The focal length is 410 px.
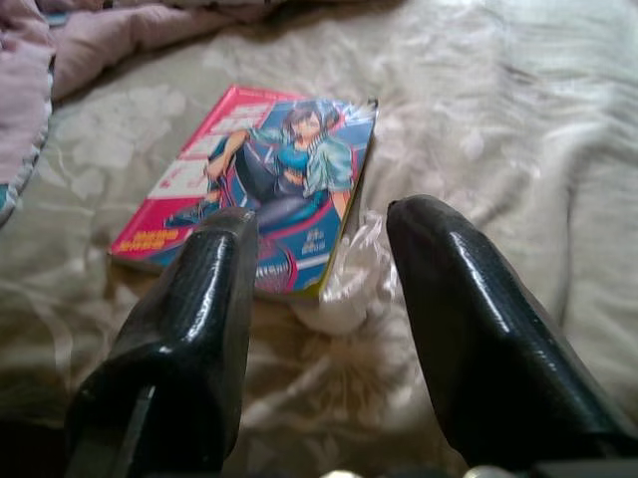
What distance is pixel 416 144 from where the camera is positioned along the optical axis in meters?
0.352

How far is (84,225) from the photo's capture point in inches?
11.64

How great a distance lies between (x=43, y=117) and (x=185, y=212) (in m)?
0.182

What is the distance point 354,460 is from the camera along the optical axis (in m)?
0.242

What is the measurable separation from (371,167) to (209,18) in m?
0.292

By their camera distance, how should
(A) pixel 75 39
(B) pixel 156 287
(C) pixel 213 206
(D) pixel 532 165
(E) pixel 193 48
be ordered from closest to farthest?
1. (B) pixel 156 287
2. (C) pixel 213 206
3. (D) pixel 532 165
4. (A) pixel 75 39
5. (E) pixel 193 48

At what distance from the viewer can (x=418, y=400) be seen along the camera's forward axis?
22.7cm

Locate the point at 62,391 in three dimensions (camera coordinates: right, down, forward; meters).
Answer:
(-0.171, 0.104, 0.269)

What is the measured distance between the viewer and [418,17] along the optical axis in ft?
1.668

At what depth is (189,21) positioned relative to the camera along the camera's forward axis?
45.1cm

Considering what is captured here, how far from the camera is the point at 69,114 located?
14.90 inches

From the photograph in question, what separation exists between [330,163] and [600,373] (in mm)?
225

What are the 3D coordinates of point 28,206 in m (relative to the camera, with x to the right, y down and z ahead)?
(-0.220, -0.023, 0.305)

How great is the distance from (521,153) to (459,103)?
84 millimetres

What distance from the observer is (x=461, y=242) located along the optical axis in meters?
0.069

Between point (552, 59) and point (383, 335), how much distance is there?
0.396 meters

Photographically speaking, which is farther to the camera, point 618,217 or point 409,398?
point 618,217

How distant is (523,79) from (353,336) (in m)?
0.347

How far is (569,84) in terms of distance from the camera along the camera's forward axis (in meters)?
0.414

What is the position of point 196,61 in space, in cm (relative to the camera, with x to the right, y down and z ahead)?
(-13.1, -19.1, 43.6)

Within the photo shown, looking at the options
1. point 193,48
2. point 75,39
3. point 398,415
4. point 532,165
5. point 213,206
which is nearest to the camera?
point 398,415

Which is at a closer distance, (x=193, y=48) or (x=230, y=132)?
(x=230, y=132)
